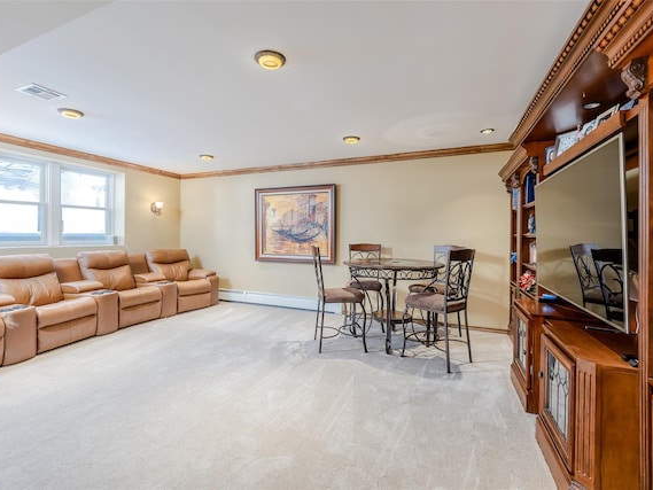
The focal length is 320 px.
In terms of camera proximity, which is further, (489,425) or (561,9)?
(489,425)

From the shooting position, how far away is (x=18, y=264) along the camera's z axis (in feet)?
11.7

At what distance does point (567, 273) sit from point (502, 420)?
1.06 m

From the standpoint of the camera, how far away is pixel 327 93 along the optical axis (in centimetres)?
270

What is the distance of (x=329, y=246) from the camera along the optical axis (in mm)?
5127

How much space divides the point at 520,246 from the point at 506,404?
5.80ft

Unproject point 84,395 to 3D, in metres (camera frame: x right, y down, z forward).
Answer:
(-1.85, 1.15, 2.40)

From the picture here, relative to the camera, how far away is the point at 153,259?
526cm

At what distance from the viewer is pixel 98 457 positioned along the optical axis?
1.74 meters

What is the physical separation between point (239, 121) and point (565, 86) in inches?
108

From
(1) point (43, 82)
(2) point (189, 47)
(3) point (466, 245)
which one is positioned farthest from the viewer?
(3) point (466, 245)

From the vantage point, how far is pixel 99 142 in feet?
13.5

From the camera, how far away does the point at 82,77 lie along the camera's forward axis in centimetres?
236

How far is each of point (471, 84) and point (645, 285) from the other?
190 cm

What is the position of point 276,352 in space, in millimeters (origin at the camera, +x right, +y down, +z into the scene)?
(-534, 1128, 3368)

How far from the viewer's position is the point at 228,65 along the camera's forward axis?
2.23 metres

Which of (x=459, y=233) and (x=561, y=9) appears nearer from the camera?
(x=561, y=9)

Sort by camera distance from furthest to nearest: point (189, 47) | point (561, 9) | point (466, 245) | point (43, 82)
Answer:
point (466, 245) → point (43, 82) → point (189, 47) → point (561, 9)

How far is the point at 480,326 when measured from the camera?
435 cm

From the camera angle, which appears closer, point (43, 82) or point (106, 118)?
point (43, 82)

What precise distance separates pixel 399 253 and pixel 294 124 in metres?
2.37

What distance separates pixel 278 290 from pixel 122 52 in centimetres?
412

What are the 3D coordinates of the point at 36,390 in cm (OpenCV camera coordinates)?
(-228, 115, 246)
